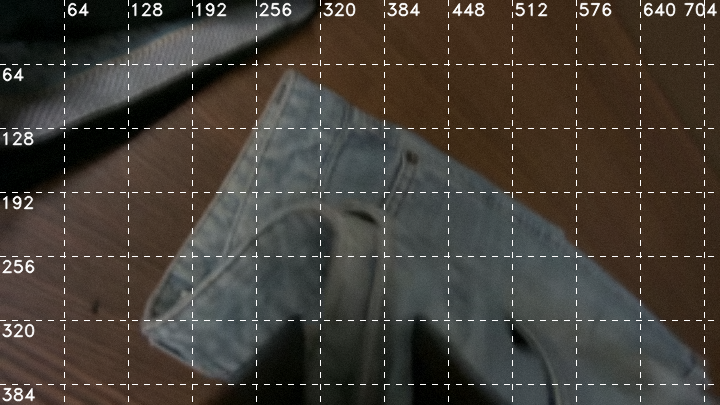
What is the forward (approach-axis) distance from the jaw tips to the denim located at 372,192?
~14.3 cm
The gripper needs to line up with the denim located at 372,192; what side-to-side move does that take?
Right: 0.8 cm
